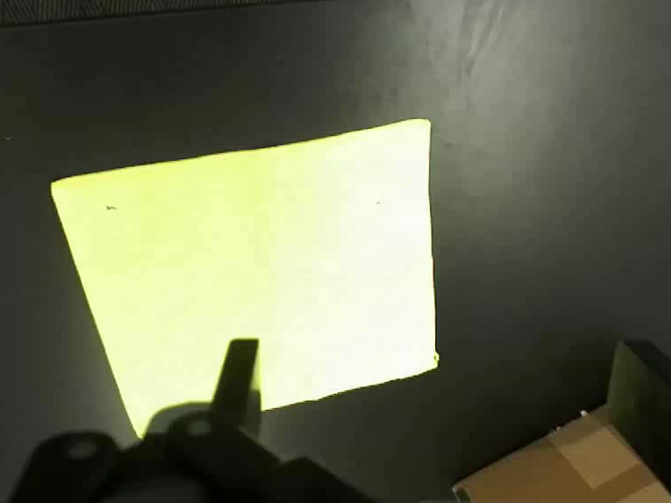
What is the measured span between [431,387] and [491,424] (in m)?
0.126

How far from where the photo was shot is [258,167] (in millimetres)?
623

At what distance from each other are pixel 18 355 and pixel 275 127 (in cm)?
34.1

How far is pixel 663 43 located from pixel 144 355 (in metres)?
0.623

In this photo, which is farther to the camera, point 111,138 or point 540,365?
point 540,365

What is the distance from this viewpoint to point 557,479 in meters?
0.814

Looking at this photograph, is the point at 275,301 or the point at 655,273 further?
the point at 655,273

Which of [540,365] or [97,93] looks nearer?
[97,93]

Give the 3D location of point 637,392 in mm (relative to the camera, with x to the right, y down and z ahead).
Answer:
(68, 32, 150)

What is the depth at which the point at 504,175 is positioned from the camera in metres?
0.705

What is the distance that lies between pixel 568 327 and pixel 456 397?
166mm

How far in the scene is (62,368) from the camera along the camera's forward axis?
66.0 cm

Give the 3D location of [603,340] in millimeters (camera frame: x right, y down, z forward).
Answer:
(348, 117, 860)

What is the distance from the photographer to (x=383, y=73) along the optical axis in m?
0.618

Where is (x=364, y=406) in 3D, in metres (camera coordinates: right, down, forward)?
(0.036, 0.192, 0.802)

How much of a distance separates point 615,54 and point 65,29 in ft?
1.706

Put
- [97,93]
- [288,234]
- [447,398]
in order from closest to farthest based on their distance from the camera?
[97,93] < [288,234] < [447,398]

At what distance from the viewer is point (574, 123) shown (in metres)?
0.701

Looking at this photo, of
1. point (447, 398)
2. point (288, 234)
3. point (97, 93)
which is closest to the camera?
point (97, 93)

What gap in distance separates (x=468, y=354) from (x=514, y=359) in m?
0.068

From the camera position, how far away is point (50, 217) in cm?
59.0

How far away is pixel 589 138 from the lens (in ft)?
2.341

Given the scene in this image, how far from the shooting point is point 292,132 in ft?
2.034
